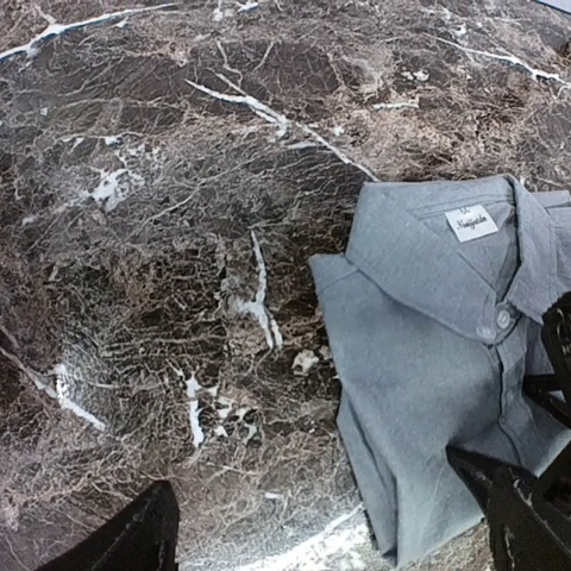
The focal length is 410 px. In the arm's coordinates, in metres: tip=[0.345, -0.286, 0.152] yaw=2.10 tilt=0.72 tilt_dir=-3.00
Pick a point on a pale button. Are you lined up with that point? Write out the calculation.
Pale button: pixel (503, 320)
Where the gripper would land if lowered vertically: (257, 437)
Offset right in the picture ~ 0.150 m
Offset up in the picture ~ 0.065 m
Picture right, in the arm's axes = (cos(yaw), sin(yaw)) = (cos(2.10), sin(2.10)) = (-0.505, 0.863)
Picture up, in the arm's axes = (-sin(yaw), cos(yaw)) = (-0.863, -0.505)
Move = offset right * picture right + offset up * picture up = 0.150 * (-0.505, 0.863) + 0.065 * (-0.863, -0.505) = (-0.132, 0.097) m
Goal = tip + move = (0.345, -0.286) + (-0.132, 0.097) = (0.213, -0.189) m
Distance to move = sqrt((-0.132)**2 + 0.097**2) = 0.164 m
Lined up (within 0.02 m)? 0.164 >= 0.02, so no
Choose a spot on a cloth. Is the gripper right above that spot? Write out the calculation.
Cloth: pixel (432, 314)
Where the gripper would land if lowered vertically: (257, 437)
Offset right in the picture ~ 0.100 m
Offset up in the picture ~ 0.070 m
Picture right, in the arm's axes = (cos(yaw), sin(yaw)) = (cos(2.10), sin(2.10)) = (-0.505, 0.863)
Picture up, in the arm's axes = (-sin(yaw), cos(yaw)) = (-0.863, -0.505)
Move = offset right * picture right + offset up * picture up = 0.100 * (-0.505, 0.863) + 0.070 * (-0.863, -0.505) = (-0.111, 0.051) m
Goal = tip + move = (0.345, -0.286) + (-0.111, 0.051) = (0.234, -0.235) m
Distance to move = sqrt((-0.111)**2 + 0.051**2) = 0.122 m
Lined up (within 0.02 m)? 0.122 >= 0.02, so no
